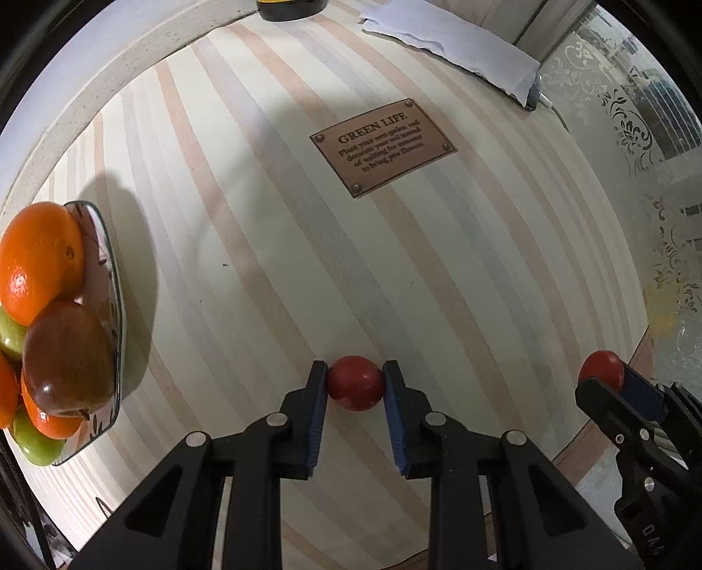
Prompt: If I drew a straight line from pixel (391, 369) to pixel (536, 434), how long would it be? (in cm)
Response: 12.8 cm

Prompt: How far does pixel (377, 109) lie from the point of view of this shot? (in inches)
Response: 5.3 in

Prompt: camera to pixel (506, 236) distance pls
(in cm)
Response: 13.6 cm

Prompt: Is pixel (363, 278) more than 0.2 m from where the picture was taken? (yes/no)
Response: No

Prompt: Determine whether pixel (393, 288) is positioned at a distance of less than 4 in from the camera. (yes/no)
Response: No

